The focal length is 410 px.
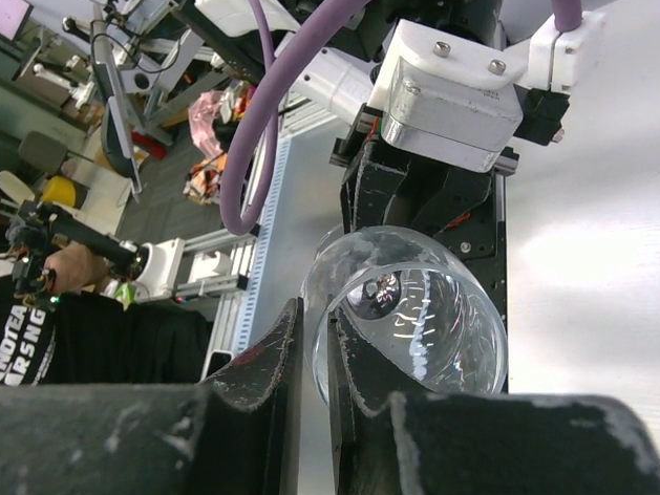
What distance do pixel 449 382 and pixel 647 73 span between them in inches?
20.59

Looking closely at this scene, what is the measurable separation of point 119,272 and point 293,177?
491mm

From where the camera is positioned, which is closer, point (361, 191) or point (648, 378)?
point (361, 191)

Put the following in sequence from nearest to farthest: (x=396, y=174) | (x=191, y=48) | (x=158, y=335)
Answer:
(x=396, y=174), (x=191, y=48), (x=158, y=335)

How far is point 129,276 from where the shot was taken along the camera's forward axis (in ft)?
3.21

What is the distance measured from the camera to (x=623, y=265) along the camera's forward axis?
16.71 inches

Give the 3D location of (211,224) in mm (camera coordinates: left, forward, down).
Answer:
(753, 2612, -143)

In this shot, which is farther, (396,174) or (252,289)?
(252,289)

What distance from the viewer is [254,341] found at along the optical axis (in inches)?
29.85

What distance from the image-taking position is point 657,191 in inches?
16.93

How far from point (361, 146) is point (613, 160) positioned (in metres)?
0.40

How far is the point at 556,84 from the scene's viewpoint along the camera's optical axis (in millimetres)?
124

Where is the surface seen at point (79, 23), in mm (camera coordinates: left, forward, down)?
(1424, 2313, -1273)

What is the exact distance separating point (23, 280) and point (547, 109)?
3.520 feet

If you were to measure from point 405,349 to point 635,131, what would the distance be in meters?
0.47

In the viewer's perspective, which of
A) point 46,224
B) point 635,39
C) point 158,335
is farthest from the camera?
point 158,335

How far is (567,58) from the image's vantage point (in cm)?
11.8

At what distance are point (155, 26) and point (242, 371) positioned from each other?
3.28 meters

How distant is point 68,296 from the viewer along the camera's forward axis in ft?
3.42

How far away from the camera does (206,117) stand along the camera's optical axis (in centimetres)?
252.6

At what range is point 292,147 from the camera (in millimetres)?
924

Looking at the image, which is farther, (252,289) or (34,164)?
(34,164)

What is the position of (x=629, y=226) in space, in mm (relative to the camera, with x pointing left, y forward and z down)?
(-319, 435, -23)
